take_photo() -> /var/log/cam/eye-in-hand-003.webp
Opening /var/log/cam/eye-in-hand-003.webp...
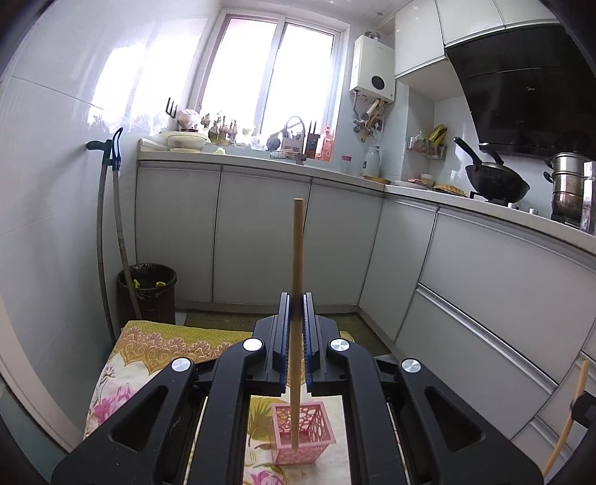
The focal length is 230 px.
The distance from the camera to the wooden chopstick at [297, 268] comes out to 12.1 centimeters.
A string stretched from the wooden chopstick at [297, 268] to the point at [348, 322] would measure 122.3 centimeters.
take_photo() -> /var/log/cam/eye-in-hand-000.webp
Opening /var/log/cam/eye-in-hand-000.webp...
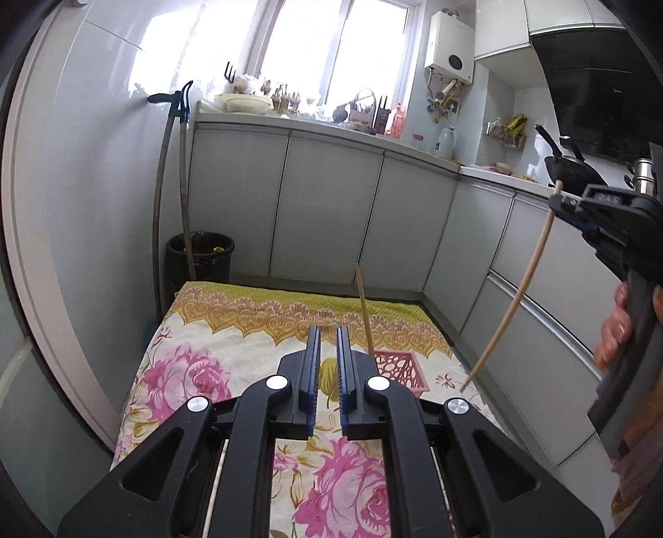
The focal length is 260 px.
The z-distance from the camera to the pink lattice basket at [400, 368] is 33.7 centimeters.
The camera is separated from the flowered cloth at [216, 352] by 37.9 centimeters.
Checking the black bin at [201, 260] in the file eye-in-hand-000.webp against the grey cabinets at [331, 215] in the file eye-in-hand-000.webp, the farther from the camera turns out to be the grey cabinets.
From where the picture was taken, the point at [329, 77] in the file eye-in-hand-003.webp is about 145.8 centimeters away.
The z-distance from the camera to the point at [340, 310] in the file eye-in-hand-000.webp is 57.7 centimeters.
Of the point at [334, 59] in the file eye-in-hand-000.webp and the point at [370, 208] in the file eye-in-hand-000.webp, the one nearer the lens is the point at [370, 208] in the file eye-in-hand-000.webp.
